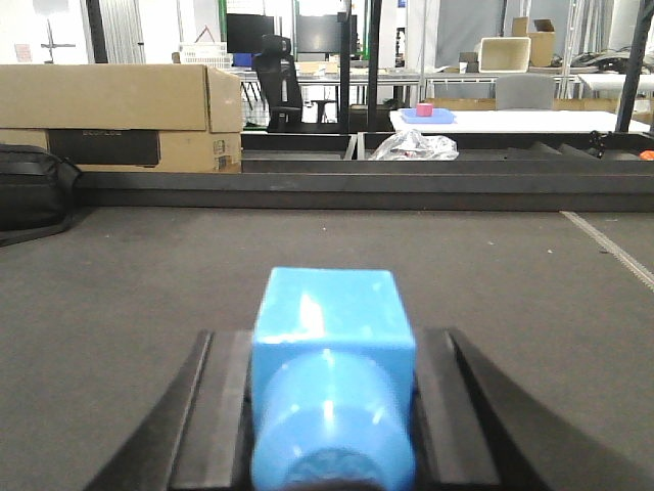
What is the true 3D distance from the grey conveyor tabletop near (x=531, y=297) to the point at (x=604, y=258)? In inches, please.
7.9in.
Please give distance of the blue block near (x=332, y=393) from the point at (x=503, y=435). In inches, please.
1.0in.
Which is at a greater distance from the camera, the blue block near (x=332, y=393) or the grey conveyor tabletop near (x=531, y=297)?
The grey conveyor tabletop.
